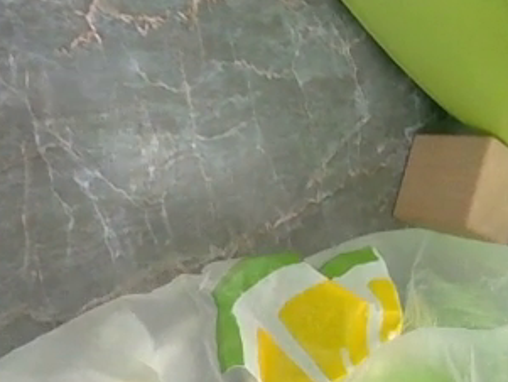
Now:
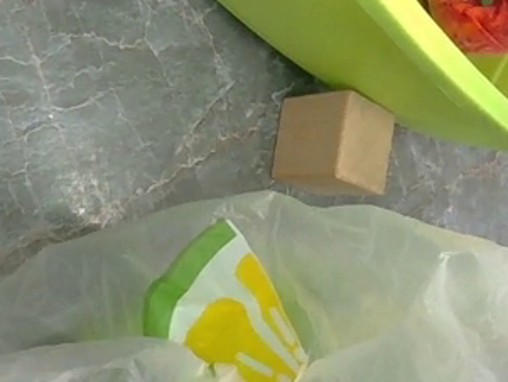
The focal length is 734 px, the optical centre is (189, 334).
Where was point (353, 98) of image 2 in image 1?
[494, 146]
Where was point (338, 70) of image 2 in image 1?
[481, 113]
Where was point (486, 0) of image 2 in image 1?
out of view
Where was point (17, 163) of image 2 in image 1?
[156, 192]
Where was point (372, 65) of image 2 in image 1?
out of view
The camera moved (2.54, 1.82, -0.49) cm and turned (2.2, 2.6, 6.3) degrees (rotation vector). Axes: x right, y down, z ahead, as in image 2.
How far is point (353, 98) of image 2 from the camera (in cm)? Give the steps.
Match in image 1: (494, 146)
Lens distortion: small
Corrected for the turn = (494, 146) rotated by (-2.2, -2.6, -6.3) degrees = (433, 149)
Shift in x = 433 - 353 = 80 px
Pixels from centre = 433 - 189 = 244 px
Depth = (focal length * move right - pixels from centre * move ahead) / shift = (734 * 2.54 - 244 * (-0.49)) / 80 = (1864.36 - (-119.56)) / 80 = 1983.92 / 80 = 24.8 cm
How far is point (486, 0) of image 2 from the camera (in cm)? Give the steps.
Match in image 1: out of view, so can't triangulate
Depth by eye: about 28.7 cm
